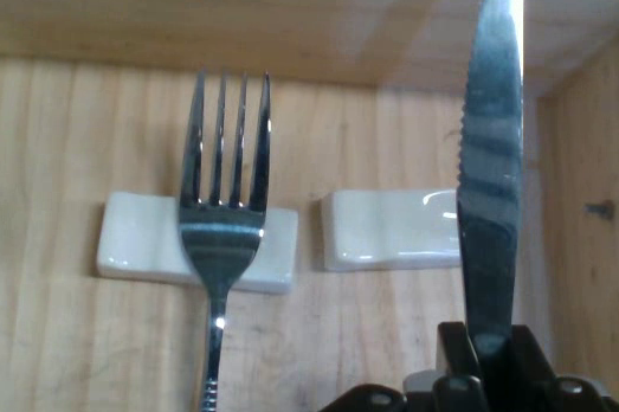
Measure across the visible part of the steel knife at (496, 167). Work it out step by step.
Real size ≈ 1.4 cm
Edges: (459, 166), (522, 169)
Size in the image = √((522 − 459)² + (169 − 166)²) = 63 px
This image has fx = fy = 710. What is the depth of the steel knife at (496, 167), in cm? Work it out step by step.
Depth = focal length × real size ÷ size in the image = 710 × 1.4 ÷ 63 = 15.8 cm
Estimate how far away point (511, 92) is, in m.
0.165
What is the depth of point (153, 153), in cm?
29.6
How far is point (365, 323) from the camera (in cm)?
29.5
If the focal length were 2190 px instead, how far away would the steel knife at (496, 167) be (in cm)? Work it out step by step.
Depth = focal length × real size ÷ size in the image = 2190 × 1.4 ÷ 63 = 48.7 cm
